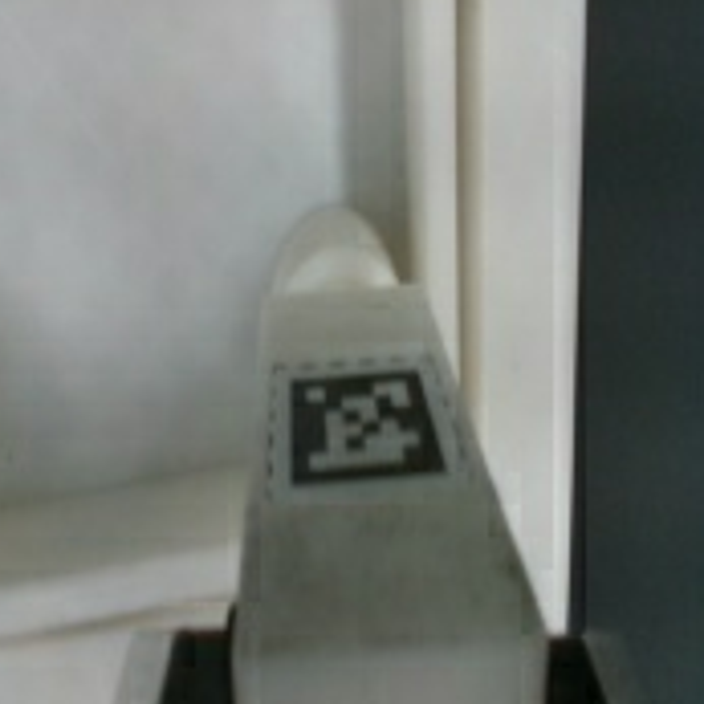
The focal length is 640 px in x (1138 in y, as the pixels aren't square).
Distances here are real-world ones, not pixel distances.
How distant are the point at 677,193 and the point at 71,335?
15.2cm

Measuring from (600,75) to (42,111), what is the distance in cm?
13.2

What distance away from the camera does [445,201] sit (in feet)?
0.43

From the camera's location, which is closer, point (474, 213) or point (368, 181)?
point (474, 213)

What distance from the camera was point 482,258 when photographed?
13.5 cm

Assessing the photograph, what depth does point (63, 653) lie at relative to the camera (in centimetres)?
14.0

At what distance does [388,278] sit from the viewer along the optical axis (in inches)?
5.51

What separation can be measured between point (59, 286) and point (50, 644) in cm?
4.7

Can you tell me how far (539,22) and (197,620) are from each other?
0.10 metres

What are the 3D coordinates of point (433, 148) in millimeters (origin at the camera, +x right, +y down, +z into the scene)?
(17, -23, 131)

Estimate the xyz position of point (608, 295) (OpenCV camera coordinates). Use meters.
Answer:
(0.066, -0.008, 0.168)

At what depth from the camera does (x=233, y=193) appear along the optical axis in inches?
6.03

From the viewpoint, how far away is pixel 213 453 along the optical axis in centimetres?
16.2

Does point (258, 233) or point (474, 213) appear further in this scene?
point (258, 233)

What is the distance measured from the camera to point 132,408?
0.16 meters

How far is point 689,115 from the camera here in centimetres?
16.2

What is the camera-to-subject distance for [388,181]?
0.16 meters

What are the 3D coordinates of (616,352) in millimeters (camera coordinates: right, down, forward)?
(69, 0, 171)

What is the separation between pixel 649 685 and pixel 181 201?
0.495 ft

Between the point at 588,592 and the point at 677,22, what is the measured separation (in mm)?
87
